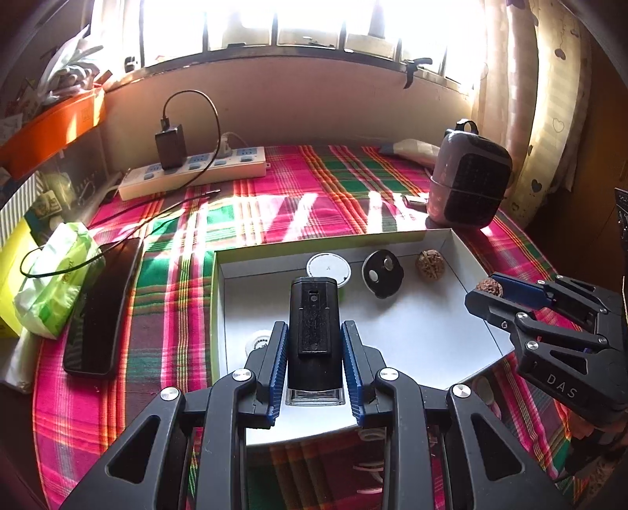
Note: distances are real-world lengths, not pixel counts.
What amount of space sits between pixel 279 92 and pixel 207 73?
155 mm

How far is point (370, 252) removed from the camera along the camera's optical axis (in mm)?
228

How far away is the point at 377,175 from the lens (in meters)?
0.38

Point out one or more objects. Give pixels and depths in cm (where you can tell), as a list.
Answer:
- phone [102, 306]
- white box [451, 334]: 18.5 cm

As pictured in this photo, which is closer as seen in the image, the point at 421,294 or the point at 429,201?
the point at 421,294

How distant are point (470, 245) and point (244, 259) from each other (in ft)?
0.92

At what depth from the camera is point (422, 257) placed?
21.5 cm

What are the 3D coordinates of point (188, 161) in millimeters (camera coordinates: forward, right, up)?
(334, -206, 174)

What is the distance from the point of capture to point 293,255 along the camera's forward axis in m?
0.21

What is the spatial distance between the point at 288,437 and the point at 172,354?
107 mm

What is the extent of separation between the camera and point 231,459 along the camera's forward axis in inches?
1.62

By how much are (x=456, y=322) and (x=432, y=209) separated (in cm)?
15.9

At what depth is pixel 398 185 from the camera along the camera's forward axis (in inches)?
14.48

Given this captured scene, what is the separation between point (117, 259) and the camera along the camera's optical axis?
0.658 ft

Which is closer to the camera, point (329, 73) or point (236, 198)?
point (236, 198)

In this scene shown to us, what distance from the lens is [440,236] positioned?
23.7cm

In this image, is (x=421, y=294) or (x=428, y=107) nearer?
(x=421, y=294)

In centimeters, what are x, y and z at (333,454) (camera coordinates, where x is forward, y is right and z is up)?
(12.1, 1.3, -12.1)
